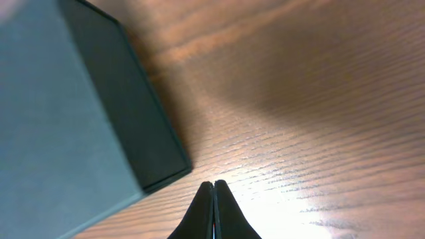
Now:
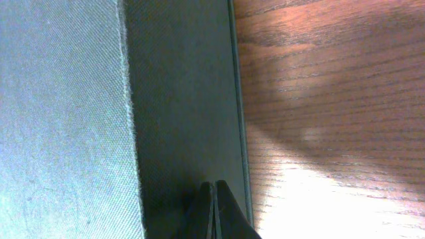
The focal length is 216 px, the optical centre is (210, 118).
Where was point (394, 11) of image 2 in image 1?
[195, 53]
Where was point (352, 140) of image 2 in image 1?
[195, 115]
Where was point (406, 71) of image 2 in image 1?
[206, 78]
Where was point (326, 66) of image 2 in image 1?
[176, 82]
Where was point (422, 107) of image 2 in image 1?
[215, 92]
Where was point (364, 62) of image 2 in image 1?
[191, 76]
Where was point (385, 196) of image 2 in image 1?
[214, 137]
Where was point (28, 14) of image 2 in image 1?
out of view
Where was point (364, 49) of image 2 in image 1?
[189, 71]
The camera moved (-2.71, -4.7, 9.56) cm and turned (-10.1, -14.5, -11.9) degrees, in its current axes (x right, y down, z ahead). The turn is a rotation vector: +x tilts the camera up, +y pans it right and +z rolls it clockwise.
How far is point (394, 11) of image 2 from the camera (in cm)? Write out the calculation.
Match in image 1: (195, 53)
Lens distortion: small
With the camera's turn undone = (195, 53) rotated by (10.1, 14.5, 11.9) degrees = (270, 11)
Disparity in x = 270 - 394 = -124 px
Pixels from centre = 270 - 210 = 60 px
Depth = (focal length * move right - pixels from centre * move ahead) / disparity = (216 * (-2.71) - 60 * 9.56) / (-124) = (-585.36 - 573.6) / (-124) = -1158.96 / (-124) = 9.3 cm
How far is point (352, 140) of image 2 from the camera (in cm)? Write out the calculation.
Match in image 1: (195, 115)
Lens distortion: small
With the camera's turn undone = (195, 115) rotated by (10.1, 14.5, 11.9) degrees = (255, 79)
Disparity in x = 255 - 352 = -97 px
Pixels from centre = 255 - 210 = 45 px
Depth = (focal length * move right - pixels from centre * move ahead) / disparity = (216 * (-2.71) - 45 * 9.56) / (-97) = (-585.36 - 430.2) / (-97) = -1015.56 / (-97) = 10.5 cm
